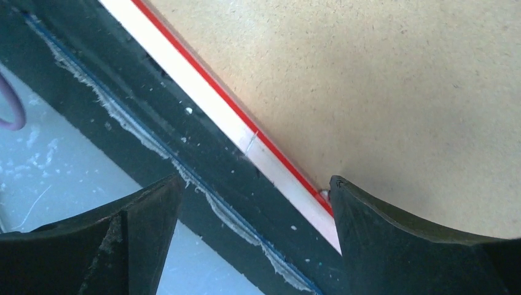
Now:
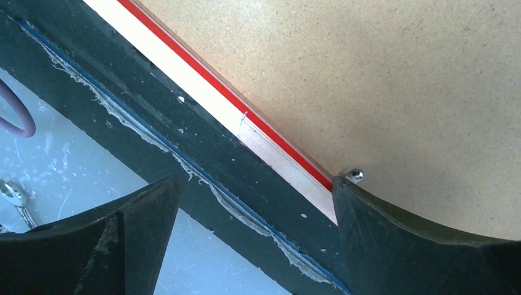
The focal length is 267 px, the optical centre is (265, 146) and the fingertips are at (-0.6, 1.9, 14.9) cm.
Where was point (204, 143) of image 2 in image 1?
[206, 153]
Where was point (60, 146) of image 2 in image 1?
[47, 141]
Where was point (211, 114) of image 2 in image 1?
[218, 127]
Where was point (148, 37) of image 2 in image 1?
[166, 48]
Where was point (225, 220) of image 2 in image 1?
[215, 227]
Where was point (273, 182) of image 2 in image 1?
[268, 196]
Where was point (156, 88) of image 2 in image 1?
[164, 97]
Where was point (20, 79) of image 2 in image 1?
[14, 70]
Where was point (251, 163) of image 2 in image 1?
[250, 176]
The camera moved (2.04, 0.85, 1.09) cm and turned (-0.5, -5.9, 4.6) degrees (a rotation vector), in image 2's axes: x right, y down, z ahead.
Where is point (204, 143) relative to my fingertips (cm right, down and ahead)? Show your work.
Match in image 1: (206, 153)
Lens distortion: small
Corrected for the turn = (206, 153) rotated by (0.5, 5.9, -4.6) degrees = (235, 154)
Disparity in x = 235 − 204 = 31 px
Pixels from centre = 235 − 265 = -30 px
Depth = (focal length × move right − pixels from centre × move ahead) ÷ disparity = (267 × 2.04 − (-30) × 1.09) ÷ 31 = (544.68 − (-32.7)) ÷ 31 = 577.38 ÷ 31 = 18.6 cm
Right of the camera = (x − centre x) × depth ÷ focal length = (204 − 265) × 18.6 ÷ 267 = -4.2 cm
Down from the camera = (y − centre y) × depth ÷ focal length = (143 − 146) × 18.6 ÷ 267 = -0.2 cm
Offset = (right, down, depth) − fingertips = (-4.2, -0.2, 18.6) − (-0.6, 1.9, 14.9) = (-3.6, -2.1, 3.7) cm
Between the fingers? no
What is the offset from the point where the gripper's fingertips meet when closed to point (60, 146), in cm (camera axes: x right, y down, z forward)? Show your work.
Match in image 1: (47, 141)
Lens distortion: small
Corrected for the turn = (47, 141) rotated by (0.5, 5.9, -4.6) degrees = (90, 154)
Disparity in x = 90 − 60 = 30 px
Pixels from centre = 90 − 265 = -175 px
Depth = (focal length × move right − pixels from centre × move ahead) ÷ disparity = (267 × 2.04 − (-175) × 1.09) ÷ 30 = (544.68 − (-190.75)) ÷ 30 = 735.43 ÷ 30 = 24.5 cm
Right of the camera ≈ -19.0 cm
Down from the camera ≈ 0.0 cm
Offset = (right, down, depth) − fingertips = (-19.0, 0.0, 24.5) − (-0.6, 1.9, 14.9) = (-18.4, -1.9, 9.6) cm
Between the fingers? no
